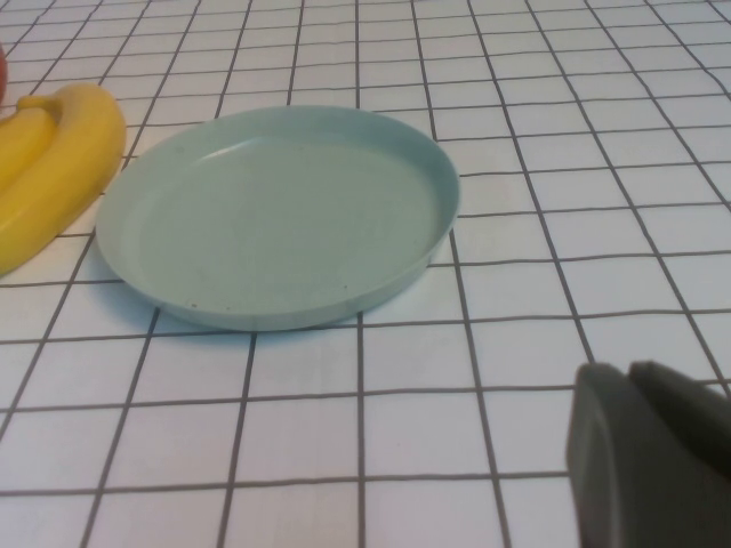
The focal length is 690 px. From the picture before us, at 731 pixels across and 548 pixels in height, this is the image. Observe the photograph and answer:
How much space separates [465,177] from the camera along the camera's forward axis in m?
0.430

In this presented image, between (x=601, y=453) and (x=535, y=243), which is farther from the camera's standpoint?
(x=535, y=243)

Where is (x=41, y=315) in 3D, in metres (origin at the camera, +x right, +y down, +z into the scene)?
(-0.160, 0.013, 0.348)

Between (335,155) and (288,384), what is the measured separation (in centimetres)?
19.2

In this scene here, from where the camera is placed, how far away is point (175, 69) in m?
0.583

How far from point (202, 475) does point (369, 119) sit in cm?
26.6

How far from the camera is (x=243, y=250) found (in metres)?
0.376

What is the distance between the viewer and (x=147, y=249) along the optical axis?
0.380 m

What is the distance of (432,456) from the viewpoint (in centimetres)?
27.2

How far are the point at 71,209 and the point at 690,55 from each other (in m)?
0.475

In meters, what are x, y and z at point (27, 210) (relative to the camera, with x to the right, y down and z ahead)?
(-0.177, -0.041, 0.369)

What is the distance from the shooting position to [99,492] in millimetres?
267

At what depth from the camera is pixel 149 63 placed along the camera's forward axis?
595mm

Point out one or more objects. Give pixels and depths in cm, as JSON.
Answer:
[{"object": "blue-green plate", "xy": [280, 216], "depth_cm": 40.0}]

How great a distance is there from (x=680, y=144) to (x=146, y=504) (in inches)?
15.05

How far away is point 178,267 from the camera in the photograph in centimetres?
36.7

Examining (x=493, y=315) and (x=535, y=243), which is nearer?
(x=493, y=315)

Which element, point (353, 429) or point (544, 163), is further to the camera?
point (544, 163)
